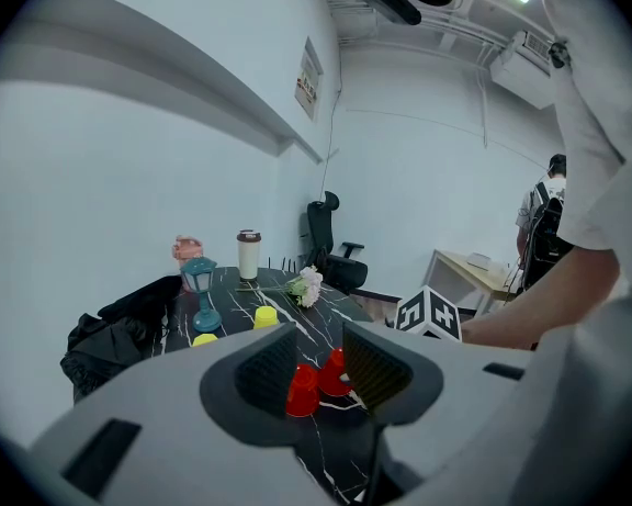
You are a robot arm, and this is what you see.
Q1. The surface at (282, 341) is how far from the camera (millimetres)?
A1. It's about 96 mm away.

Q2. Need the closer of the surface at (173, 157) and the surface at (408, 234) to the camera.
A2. The surface at (173, 157), it seems.

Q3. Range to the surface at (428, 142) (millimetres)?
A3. Somewhere near 1300 mm.

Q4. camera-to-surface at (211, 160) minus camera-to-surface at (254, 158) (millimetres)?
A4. Just about -255 mm.

